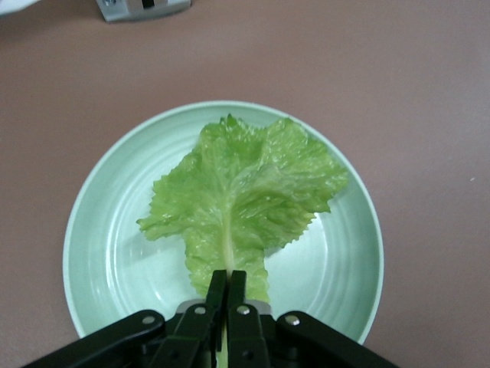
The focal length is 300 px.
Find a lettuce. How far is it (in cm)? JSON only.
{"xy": [246, 193], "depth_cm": 20.0}
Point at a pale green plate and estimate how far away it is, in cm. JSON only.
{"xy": [119, 274], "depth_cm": 18.6}
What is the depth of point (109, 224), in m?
0.192
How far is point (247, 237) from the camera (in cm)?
20.1
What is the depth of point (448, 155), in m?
0.260
